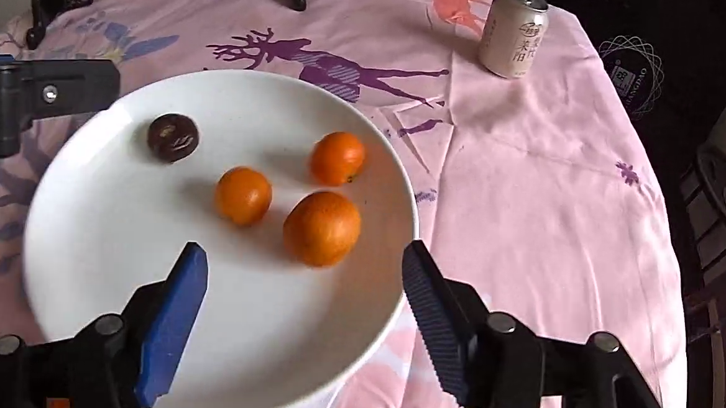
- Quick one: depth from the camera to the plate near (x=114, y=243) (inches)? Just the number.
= 9.0
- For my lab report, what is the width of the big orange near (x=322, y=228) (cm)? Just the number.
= 4.6
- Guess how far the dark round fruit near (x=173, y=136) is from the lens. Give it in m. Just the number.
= 0.267
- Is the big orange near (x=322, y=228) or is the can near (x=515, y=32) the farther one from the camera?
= can
